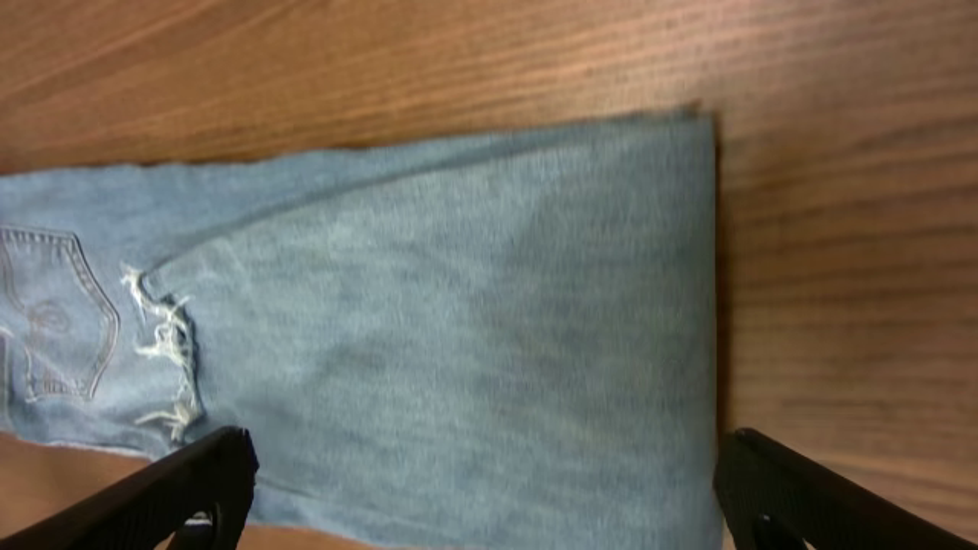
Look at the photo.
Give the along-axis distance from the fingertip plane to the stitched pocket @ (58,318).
approx. 0.216 m

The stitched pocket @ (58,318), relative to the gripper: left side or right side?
left

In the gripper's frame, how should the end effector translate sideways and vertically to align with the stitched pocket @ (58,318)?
left 0.291 m, then down 0.095 m

